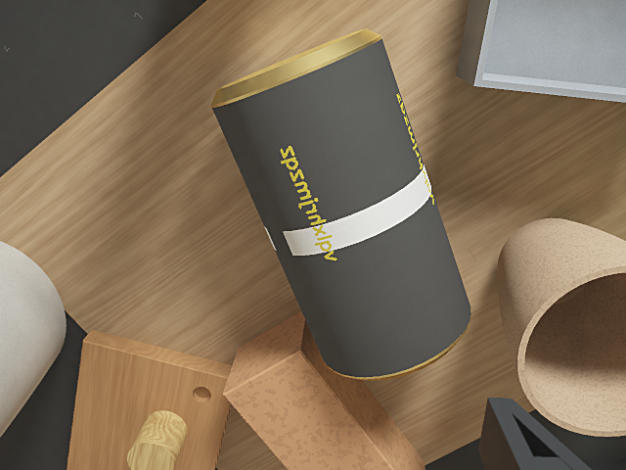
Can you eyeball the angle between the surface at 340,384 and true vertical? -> about 0°
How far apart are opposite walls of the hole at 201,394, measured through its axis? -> about 0.01 m
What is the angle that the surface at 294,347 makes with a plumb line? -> about 1°
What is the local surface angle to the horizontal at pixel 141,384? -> about 0°
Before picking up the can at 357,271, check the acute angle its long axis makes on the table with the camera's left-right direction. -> about 69°
